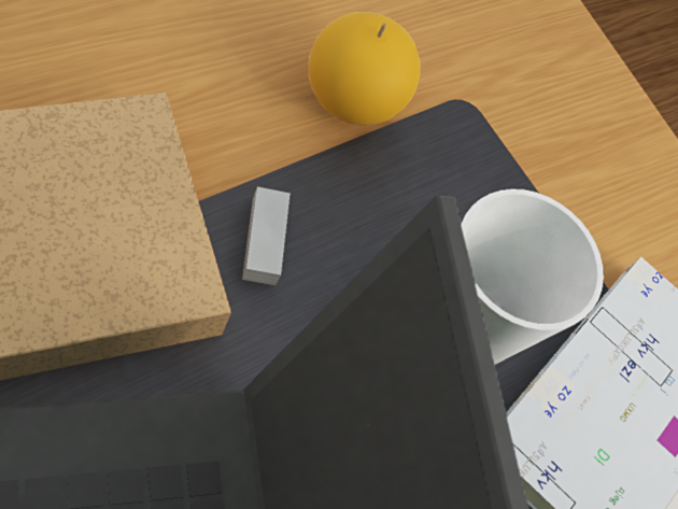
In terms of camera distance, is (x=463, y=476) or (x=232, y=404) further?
(x=232, y=404)

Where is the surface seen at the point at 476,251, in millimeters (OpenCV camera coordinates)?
(78, -2, 555)

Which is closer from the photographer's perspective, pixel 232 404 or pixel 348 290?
pixel 348 290

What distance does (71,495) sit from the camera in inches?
18.24

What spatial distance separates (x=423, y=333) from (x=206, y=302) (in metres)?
0.18

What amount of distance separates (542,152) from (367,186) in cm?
13.2

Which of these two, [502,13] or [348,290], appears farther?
[502,13]

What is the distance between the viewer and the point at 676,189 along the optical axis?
670 millimetres

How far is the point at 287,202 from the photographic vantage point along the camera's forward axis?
1.855 feet

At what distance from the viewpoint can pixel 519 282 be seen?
0.56 metres

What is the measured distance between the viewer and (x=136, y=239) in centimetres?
51.0

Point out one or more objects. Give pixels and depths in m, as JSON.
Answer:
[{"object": "cup", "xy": [530, 268], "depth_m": 0.555}, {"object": "block", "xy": [266, 236], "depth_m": 0.552}]

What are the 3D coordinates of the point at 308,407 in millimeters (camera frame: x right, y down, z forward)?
(-14, 68, 436)

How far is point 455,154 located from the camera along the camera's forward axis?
63.1 centimetres

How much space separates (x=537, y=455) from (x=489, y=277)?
108mm

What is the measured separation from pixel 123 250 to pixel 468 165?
0.24 metres

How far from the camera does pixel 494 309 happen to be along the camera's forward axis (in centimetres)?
48.0

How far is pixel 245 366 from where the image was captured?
529 millimetres
